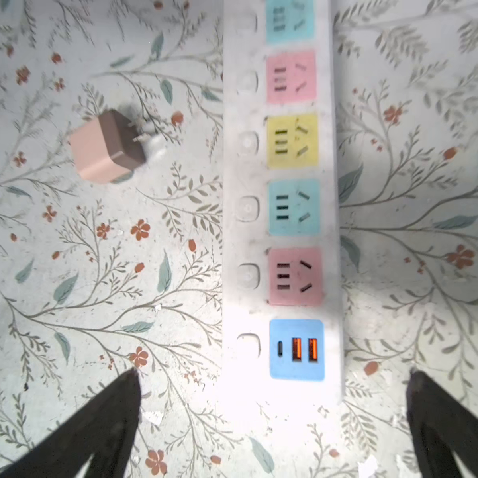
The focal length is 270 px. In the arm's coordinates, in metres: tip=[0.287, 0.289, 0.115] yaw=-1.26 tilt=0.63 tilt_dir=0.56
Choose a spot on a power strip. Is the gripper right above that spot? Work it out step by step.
Power strip: pixel (282, 207)
Spot straight below the gripper: (292, 336)
Error right in the image ≈ -0.005 m
Error up in the image ≈ 0.077 m
Image right, in the arm's axes = (cos(yaw), sin(yaw)) = (cos(-1.26), sin(-1.26)) = (0.306, -0.952)
Image up, in the arm's axes = (-sin(yaw), cos(yaw)) = (0.952, 0.306)
Move = error right × image right + error up × image up = -0.005 × (0.306, -0.952) + 0.077 × (0.952, 0.306) = (0.072, 0.028) m
New position = tip + move = (0.287, 0.289) + (0.072, 0.028) = (0.359, 0.317) m
Length of the move = √(0.072² + 0.028²) = 0.077 m
Lined up (within 0.02 m)? 0.077 ≥ 0.02, so no
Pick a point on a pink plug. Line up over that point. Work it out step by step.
Pink plug: pixel (106, 146)
Spot straight below the gripper: (292, 336)
Error right in the image ≈ -0.141 m
Error up in the image ≈ 0.128 m
Image right, in the arm's axes = (cos(yaw), sin(yaw)) = (cos(-1.26), sin(-1.26)) = (0.306, -0.952)
Image up, in the arm's axes = (-sin(yaw), cos(yaw)) = (0.952, 0.306)
Move = error right × image right + error up × image up = -0.141 × (0.306, -0.952) + 0.128 × (0.952, 0.306) = (0.079, 0.173) m
New position = tip + move = (0.287, 0.289) + (0.079, 0.173) = (0.366, 0.462) m
Length of the move = √(0.079² + 0.173²) = 0.190 m
Already lined up (within 0.02 m)? 0.190 ≥ 0.02, so no
